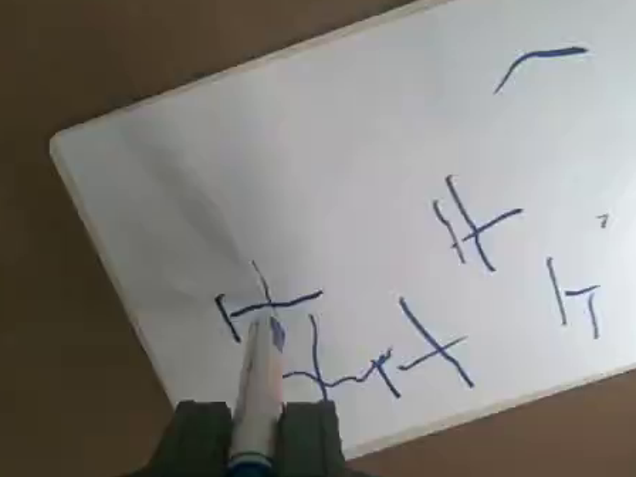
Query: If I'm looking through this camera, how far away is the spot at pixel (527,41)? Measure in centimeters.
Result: Its depth is about 25.6cm.
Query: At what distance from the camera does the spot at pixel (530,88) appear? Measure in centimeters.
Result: The spot at pixel (530,88) sits about 26.2cm away.
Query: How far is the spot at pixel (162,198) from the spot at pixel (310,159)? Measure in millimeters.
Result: I get 73mm.
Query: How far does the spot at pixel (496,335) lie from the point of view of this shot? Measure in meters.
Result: Maybe 0.298m.
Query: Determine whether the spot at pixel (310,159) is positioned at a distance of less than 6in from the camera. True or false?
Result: false
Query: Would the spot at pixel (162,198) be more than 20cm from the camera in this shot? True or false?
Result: true
